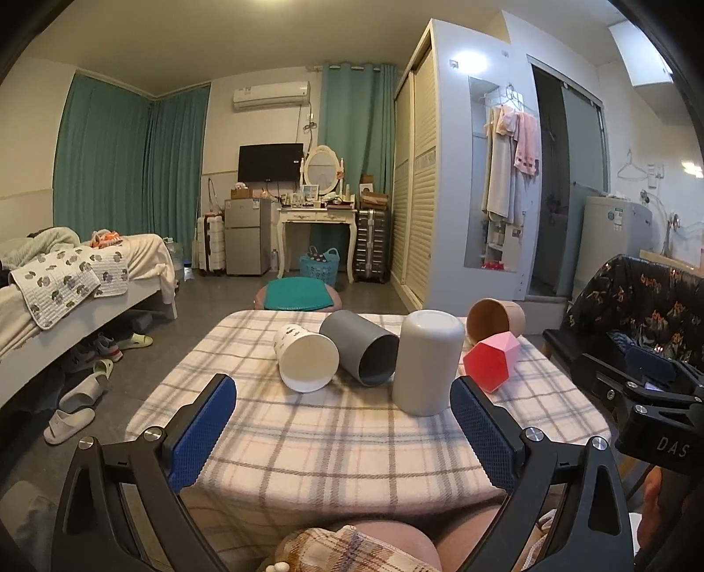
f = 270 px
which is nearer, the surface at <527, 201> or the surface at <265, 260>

surface at <527, 201>

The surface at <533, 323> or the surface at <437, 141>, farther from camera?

surface at <533, 323>

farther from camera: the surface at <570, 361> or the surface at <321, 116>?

surface at <321, 116>

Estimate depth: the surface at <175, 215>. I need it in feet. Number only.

9.5

